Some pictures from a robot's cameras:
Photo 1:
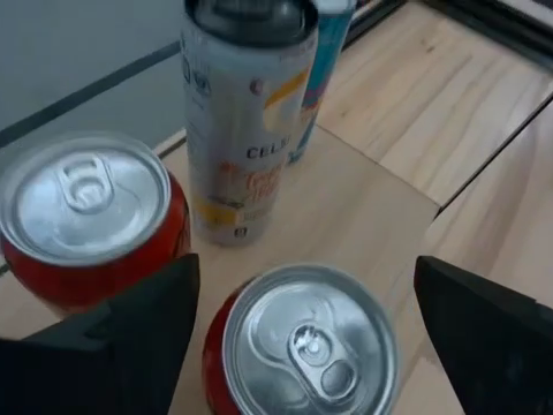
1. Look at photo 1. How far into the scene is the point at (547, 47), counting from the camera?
565 millimetres
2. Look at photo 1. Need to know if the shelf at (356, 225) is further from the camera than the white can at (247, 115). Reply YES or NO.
YES
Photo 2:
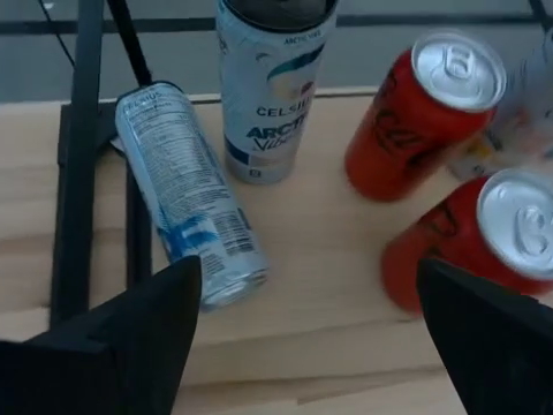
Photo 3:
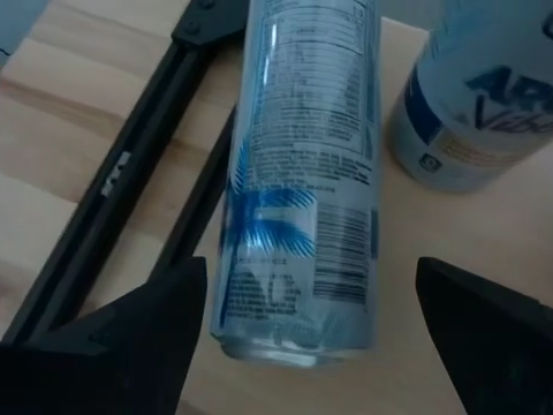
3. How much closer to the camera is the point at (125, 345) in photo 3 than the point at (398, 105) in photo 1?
387 millimetres
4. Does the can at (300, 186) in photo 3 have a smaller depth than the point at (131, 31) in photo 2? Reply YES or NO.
YES
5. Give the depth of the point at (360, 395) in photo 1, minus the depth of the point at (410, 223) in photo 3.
-59 millimetres
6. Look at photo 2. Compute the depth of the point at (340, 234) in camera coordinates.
290 millimetres
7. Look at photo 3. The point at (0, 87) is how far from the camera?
245 millimetres
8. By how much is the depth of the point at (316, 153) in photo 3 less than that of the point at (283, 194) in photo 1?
175 millimetres
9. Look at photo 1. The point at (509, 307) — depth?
73 millimetres
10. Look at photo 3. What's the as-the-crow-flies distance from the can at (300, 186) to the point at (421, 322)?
86 millimetres
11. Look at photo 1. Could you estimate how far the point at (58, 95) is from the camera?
1489 millimetres
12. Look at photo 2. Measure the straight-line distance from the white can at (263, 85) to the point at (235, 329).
164 millimetres
